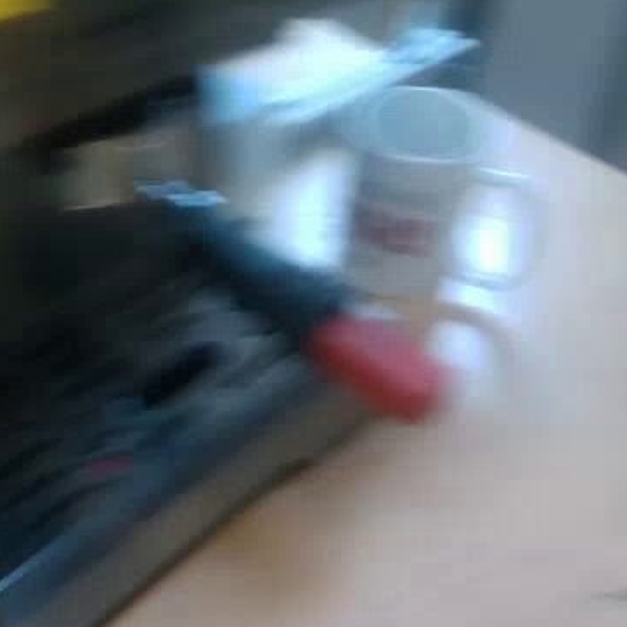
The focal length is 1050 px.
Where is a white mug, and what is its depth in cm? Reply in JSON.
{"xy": [418, 139], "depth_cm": 62.3}
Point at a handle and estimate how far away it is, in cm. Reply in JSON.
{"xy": [529, 200], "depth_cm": 71.1}
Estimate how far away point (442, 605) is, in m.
0.467
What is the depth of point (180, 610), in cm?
45.2
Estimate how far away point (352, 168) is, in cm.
59.6
